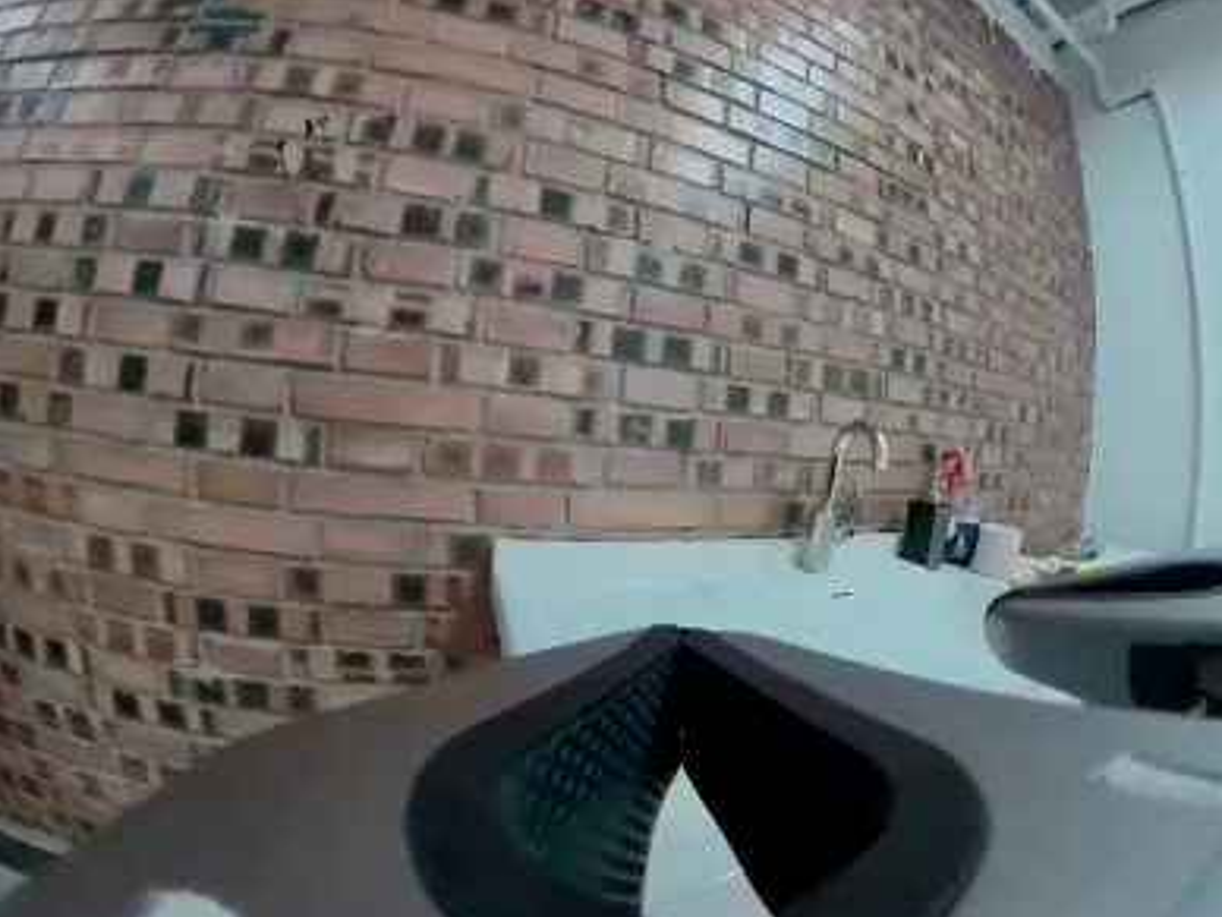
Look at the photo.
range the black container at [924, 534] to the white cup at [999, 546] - 16 centimetres
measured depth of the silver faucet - 75 centimetres
